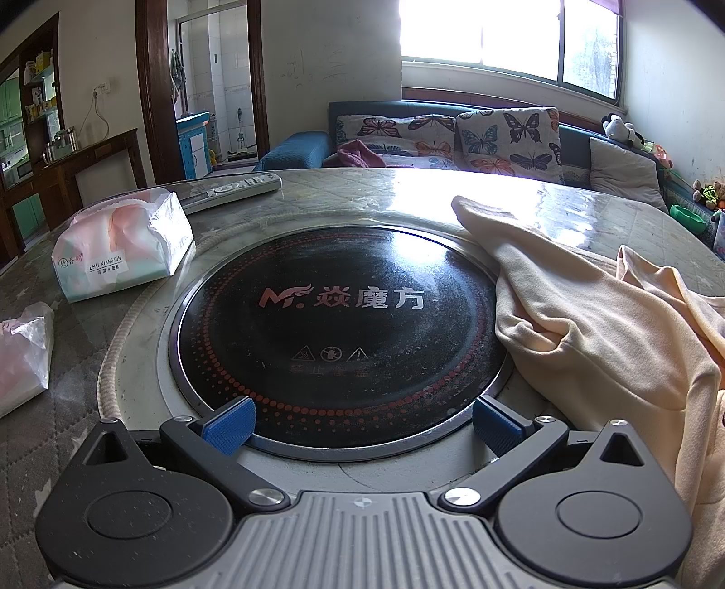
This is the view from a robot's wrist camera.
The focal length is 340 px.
### Does point (535, 217) appear closer to the camera than the round black hotplate near (335, 335) in this picture? Return a boolean.
false

### Let me know the depth of point (171, 243). Tell me briefly.
Approximately 238 mm.

### I want the one farther from the camera, point (450, 315) or point (531, 400). Tell me briefly.
Point (450, 315) is the more distant one.

### Estimate the distance from the camera to point (429, 149). Tell me briefly.
Roughly 1515 mm.

### Check: point (184, 98) nearer than 2000 mm to camera? Return a boolean.
false

### Where along the depth axis is point (632, 369), counting from the camera? Tell me briefly.
It's about 139 mm away.

